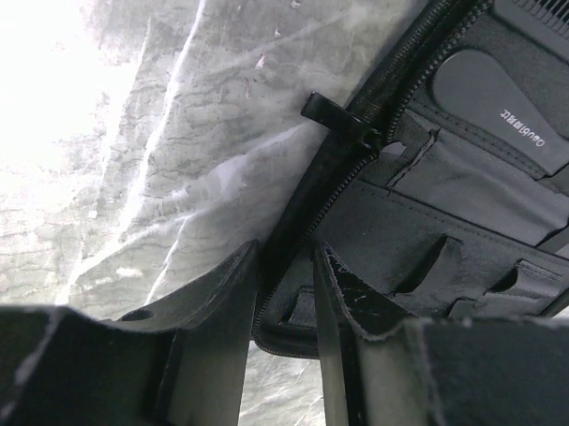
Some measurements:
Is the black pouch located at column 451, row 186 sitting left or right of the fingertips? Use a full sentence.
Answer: Relative to the end effector, the black pouch located at column 451, row 186 falls on the right.
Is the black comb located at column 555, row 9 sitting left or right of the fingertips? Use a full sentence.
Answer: Relative to the end effector, the black comb located at column 555, row 9 falls on the right.
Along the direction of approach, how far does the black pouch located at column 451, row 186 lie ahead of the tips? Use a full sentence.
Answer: To be level with the black pouch located at column 451, row 186, the gripper must still advance 2.9 cm.
